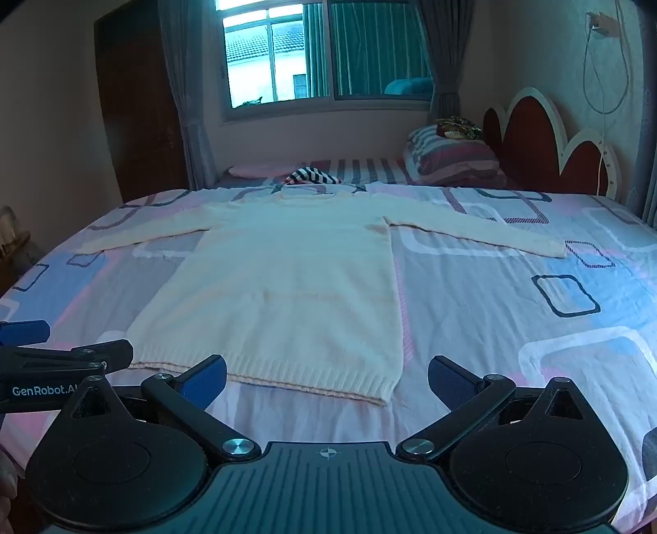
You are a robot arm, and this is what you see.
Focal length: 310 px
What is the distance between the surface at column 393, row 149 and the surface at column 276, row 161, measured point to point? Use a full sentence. The surface at column 276, row 161 lies at a distance from the surface at column 393, row 149 of about 0.86 metres.
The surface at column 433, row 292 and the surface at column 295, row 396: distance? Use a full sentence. The distance of the surface at column 433, row 292 from the surface at column 295, row 396 is about 0.25 metres.
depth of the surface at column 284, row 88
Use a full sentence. Relative to the camera, the surface at column 284, row 88 sits at a depth of 2.01 metres.
